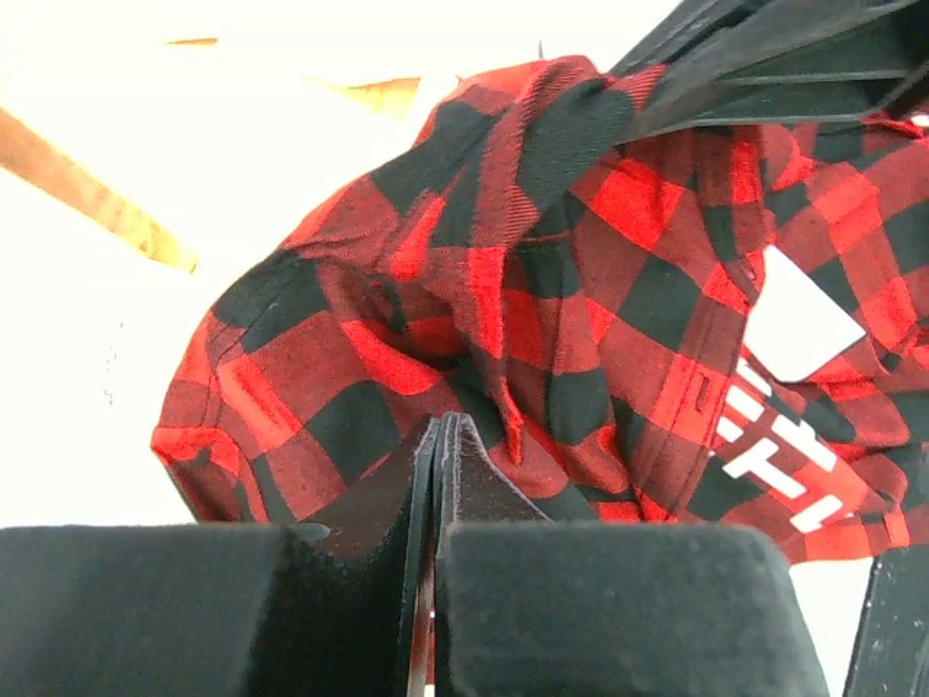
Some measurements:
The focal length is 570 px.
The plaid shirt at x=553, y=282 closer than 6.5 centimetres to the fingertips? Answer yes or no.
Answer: No
